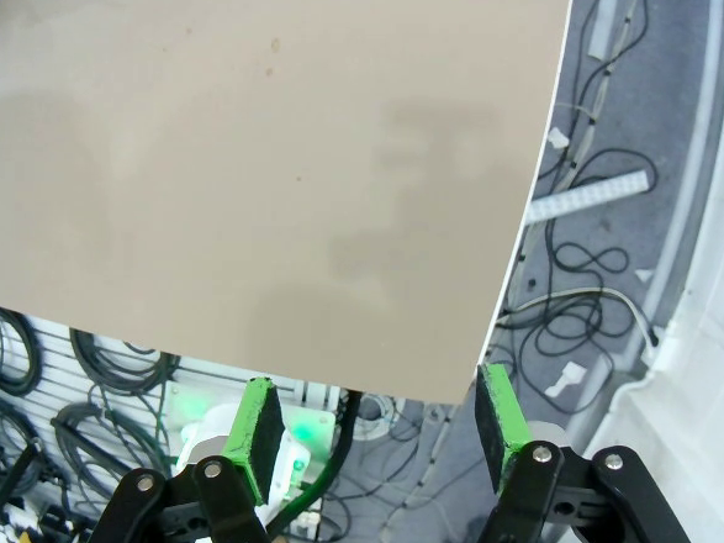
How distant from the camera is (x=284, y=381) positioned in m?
0.583

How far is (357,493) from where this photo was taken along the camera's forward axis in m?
1.420

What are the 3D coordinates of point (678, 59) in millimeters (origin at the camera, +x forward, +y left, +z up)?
(960, -915, 629)

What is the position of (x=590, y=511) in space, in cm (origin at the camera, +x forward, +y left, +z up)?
(8.5, -5.4, -5.6)

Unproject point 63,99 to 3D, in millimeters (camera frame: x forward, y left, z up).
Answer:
(326, 275, 161)

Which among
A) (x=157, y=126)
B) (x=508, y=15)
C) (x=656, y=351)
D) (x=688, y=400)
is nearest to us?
(x=508, y=15)

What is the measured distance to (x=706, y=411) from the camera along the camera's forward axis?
979 millimetres

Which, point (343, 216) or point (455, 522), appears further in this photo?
point (455, 522)

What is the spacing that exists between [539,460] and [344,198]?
29.3 cm

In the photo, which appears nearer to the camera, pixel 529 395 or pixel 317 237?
pixel 317 237

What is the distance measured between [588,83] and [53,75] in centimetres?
116.2

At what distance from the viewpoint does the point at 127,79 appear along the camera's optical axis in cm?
32.4

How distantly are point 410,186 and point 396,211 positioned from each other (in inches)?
0.91

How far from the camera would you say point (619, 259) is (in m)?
1.153

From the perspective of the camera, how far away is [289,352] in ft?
1.320

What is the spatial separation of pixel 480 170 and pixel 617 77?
98.4 cm

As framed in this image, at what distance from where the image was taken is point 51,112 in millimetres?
329

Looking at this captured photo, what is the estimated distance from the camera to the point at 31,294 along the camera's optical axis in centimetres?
38.6

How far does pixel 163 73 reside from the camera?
323 mm

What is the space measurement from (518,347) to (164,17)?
1201mm

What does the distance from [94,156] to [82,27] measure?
0.408ft

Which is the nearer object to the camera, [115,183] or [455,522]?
[115,183]

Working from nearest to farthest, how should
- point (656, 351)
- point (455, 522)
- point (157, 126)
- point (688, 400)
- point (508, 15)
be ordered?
1. point (508, 15)
2. point (157, 126)
3. point (688, 400)
4. point (656, 351)
5. point (455, 522)
